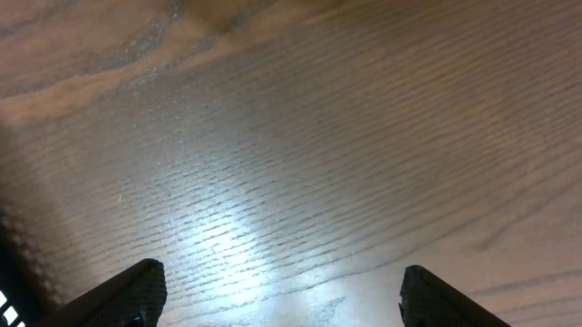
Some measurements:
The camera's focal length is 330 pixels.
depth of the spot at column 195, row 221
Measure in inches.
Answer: Roughly 8.3 in from the viewpoint.
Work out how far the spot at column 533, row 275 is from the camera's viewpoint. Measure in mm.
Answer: Somewhere near 244 mm.
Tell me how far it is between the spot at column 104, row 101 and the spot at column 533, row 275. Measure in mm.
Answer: 310 mm
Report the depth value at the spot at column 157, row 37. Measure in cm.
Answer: The camera is 17.6 cm from the spot at column 157, row 37.
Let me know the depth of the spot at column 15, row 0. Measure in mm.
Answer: 165 mm from the camera.
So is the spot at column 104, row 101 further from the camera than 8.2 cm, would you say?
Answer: Yes
